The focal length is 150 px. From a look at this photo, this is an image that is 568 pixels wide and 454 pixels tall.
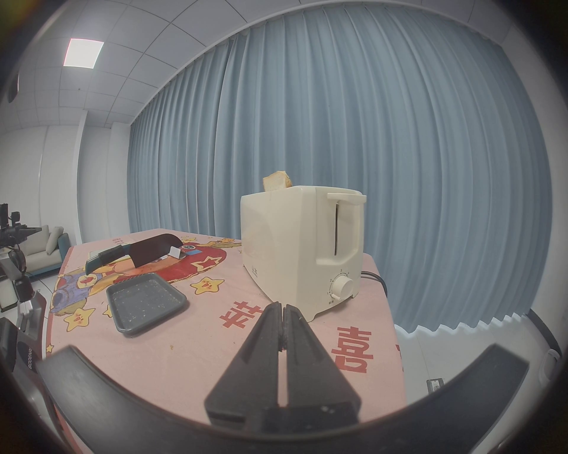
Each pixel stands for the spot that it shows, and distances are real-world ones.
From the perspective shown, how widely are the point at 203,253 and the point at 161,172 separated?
1.96 meters

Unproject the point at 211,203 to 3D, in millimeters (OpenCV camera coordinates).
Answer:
(-629, -198, 1243)

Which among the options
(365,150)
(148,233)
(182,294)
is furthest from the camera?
(365,150)

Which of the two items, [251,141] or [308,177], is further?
[251,141]

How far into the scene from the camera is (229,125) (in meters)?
1.11

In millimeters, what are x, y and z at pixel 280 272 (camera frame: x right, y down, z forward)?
(-4, 54, 176)

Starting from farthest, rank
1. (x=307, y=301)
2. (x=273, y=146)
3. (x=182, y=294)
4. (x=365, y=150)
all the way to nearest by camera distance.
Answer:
(x=273, y=146), (x=365, y=150), (x=182, y=294), (x=307, y=301)

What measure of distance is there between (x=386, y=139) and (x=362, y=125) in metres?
0.17

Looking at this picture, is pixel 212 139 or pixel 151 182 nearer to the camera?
pixel 212 139

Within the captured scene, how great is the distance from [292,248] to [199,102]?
1915mm

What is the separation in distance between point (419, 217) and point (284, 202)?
3.166 feet

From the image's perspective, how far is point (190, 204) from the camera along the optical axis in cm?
137.8

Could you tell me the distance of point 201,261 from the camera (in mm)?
360

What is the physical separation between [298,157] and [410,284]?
3.602ft

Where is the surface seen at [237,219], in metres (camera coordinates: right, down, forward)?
(-0.361, -0.052, 1.171)

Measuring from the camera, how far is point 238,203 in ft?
3.80

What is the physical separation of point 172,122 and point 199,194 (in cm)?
117.3

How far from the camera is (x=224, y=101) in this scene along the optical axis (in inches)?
42.04

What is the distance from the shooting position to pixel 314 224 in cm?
15.6

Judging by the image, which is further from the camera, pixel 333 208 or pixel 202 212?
pixel 202 212

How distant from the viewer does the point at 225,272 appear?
30.5 centimetres

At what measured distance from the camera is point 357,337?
0.14m

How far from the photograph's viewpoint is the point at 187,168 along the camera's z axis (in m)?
1.35
